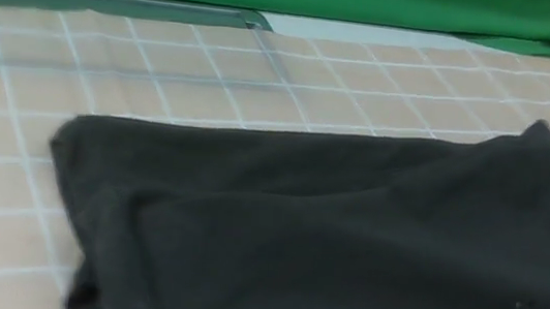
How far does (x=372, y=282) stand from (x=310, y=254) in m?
0.033

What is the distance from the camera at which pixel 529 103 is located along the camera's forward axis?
72.0 cm

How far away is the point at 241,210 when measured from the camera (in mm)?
455

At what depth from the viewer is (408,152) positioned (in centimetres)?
59.2

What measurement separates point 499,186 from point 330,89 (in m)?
0.134

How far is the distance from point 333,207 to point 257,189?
1.86 inches

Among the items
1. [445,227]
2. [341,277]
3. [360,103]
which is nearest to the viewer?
[341,277]

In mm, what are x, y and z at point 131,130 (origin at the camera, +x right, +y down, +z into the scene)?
(-79, -13, 508)

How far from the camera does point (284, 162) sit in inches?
21.14

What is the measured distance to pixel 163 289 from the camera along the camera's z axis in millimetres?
406

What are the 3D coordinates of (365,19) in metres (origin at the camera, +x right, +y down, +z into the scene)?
(0.070, -0.106, 0.736)

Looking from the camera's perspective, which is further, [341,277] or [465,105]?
[465,105]

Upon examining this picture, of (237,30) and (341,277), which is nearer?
(341,277)

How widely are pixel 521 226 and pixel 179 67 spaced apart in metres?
0.232

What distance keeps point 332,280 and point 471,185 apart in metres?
0.153

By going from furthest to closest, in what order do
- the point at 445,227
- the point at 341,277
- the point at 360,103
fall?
the point at 360,103 → the point at 445,227 → the point at 341,277

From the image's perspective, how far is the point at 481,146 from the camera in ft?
1.956

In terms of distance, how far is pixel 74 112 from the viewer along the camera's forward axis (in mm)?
529

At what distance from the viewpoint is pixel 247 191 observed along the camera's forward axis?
19.97 inches

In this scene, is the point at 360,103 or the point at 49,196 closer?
the point at 49,196

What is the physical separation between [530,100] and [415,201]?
0.751 ft

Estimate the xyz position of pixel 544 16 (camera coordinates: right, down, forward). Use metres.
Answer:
(0.223, -0.116, 0.803)

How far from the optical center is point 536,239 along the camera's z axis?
570 millimetres
